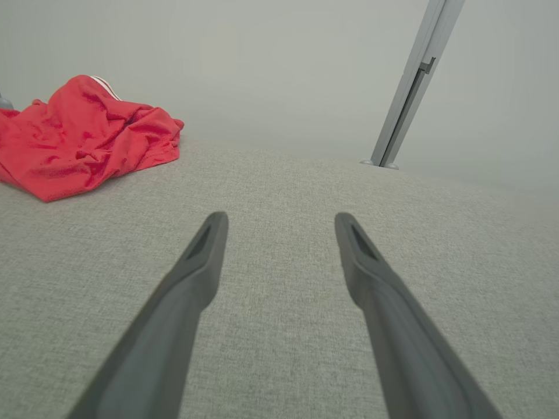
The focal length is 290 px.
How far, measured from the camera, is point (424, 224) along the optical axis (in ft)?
1.02

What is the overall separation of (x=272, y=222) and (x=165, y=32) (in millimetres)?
559

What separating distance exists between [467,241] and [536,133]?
23.13 inches

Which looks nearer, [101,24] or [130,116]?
[130,116]

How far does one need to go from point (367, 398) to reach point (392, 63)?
0.63m

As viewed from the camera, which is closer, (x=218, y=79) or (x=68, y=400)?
(x=68, y=400)

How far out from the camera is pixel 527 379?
0.19 meters

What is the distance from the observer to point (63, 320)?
0.603ft

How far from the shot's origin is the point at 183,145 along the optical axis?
0.41 m

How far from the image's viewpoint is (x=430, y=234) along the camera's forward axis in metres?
0.30

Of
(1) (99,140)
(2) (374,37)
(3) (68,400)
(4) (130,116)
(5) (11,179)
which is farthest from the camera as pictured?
(2) (374,37)

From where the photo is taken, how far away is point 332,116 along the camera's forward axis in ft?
2.19

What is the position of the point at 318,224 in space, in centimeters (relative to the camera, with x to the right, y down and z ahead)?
(3.9, 1.6, 28.5)

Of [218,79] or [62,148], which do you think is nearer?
[62,148]

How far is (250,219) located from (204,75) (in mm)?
503

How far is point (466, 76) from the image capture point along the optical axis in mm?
591

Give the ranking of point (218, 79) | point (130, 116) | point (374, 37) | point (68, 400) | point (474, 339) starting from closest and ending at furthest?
point (68, 400), point (474, 339), point (130, 116), point (374, 37), point (218, 79)

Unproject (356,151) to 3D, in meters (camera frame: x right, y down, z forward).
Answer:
(0.196, -0.149, 0.715)

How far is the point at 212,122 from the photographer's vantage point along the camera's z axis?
2.328ft

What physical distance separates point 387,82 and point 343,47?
125 mm

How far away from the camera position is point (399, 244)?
10.85 inches

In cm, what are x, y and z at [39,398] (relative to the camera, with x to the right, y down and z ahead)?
(-12.8, 10.1, 15.1)

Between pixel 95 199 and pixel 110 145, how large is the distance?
0.277 ft
